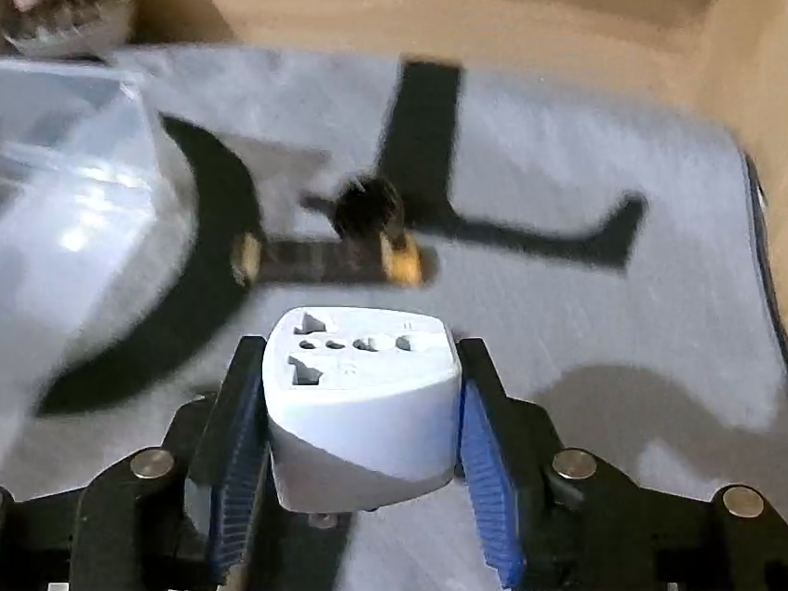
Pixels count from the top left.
Which one is less deep in the scene, the grey mat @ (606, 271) or the white travel adapter? Tell me briefly.
=> The white travel adapter, by the look of it.
How wide is the white travel adapter from the gripper's point of view, in mm? Tell me briefly.
=> I'd estimate 35mm.
